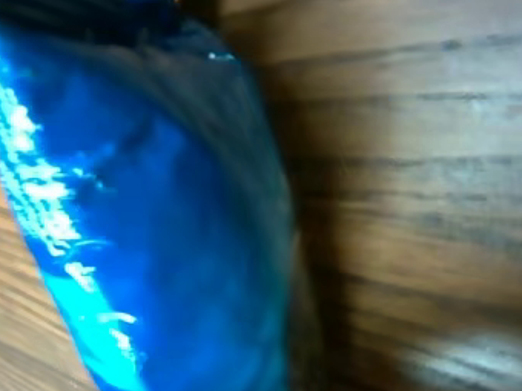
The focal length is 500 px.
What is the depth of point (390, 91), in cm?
7.5
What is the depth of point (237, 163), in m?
0.071
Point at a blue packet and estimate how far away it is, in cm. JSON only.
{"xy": [140, 172], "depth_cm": 6.2}
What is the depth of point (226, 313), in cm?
6.9
